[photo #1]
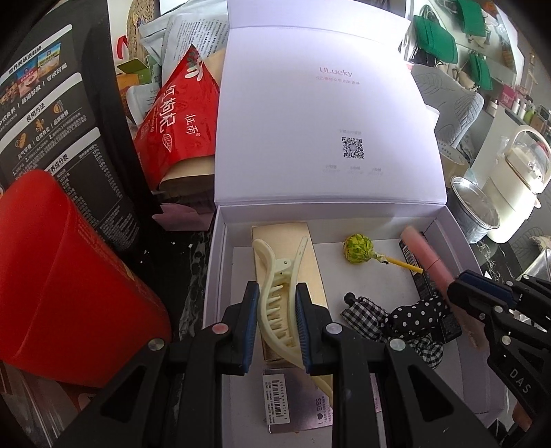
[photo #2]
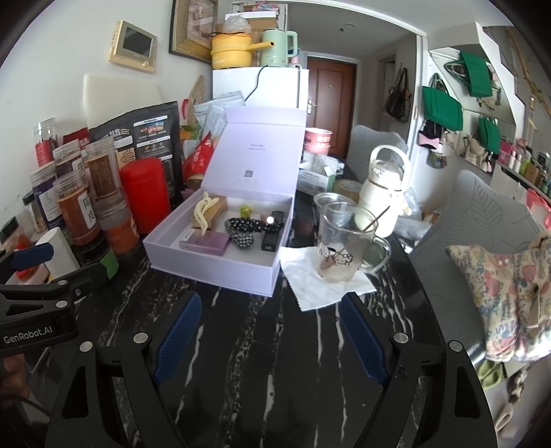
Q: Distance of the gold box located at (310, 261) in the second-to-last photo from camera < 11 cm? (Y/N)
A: N
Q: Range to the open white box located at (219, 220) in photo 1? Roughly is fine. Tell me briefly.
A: The depth is 15 cm.
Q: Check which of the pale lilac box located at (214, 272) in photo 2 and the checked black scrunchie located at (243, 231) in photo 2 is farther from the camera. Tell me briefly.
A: Looks like the checked black scrunchie.
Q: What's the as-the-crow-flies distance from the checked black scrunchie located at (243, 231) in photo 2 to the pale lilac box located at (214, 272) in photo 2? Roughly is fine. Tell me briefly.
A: Straight line: 11 cm.
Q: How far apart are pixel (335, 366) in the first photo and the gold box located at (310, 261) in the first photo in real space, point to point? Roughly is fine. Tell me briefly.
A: 9 cm or so.
